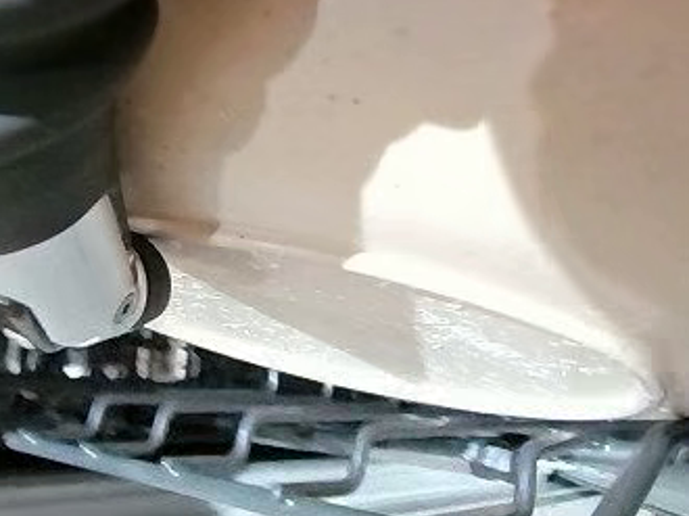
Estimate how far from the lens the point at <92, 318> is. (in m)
0.133 meters.
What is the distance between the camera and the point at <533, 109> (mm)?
92 millimeters.
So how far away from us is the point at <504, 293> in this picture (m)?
0.121 meters.
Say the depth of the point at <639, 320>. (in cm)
12.9 centimeters.
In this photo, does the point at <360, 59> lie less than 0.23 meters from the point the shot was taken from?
Yep.
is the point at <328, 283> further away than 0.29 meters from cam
Nope.
